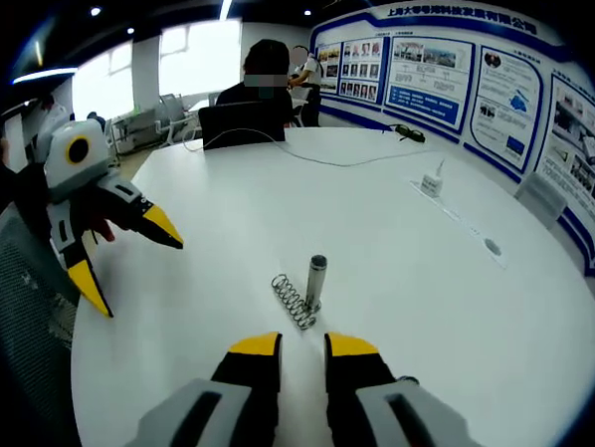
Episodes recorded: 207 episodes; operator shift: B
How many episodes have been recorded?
207 episodes
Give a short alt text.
Robot grippers near a spring and metal pin on a white table
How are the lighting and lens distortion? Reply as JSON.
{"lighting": "bright windows, dim ceiling", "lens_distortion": "strong fisheye"}
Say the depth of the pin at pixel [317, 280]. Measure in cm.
Roughly 13.9 cm
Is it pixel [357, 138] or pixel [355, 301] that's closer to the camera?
Pixel [355, 301]
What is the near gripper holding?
The gripper's jaws are open and holding nothing.
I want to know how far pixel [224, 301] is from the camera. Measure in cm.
Roughly 16.8 cm
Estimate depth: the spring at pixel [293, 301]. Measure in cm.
Roughly 17.3 cm
